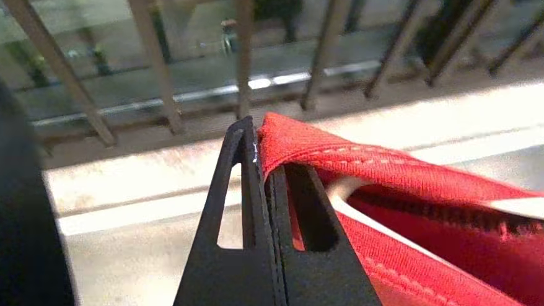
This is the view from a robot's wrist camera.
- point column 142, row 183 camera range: 30.8 in
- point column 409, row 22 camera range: 25.5 in
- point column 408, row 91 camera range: 33.6 in
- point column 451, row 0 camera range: 27.5 in
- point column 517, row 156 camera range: 46.3 in
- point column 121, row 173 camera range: 30.9 in
